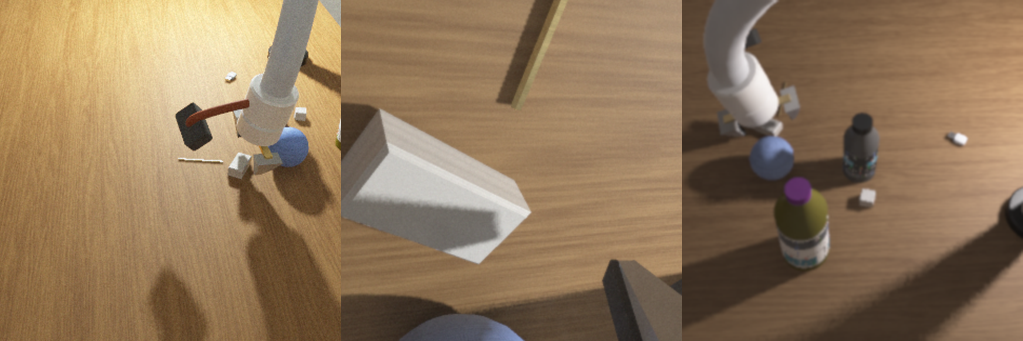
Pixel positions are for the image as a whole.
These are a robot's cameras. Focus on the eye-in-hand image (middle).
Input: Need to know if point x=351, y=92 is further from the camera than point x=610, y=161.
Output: No.
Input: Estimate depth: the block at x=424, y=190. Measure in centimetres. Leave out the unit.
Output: 10.7
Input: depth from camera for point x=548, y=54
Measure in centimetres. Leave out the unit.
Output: 11.6
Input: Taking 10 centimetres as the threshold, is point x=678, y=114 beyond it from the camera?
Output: Yes.
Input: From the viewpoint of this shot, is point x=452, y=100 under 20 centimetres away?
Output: Yes.
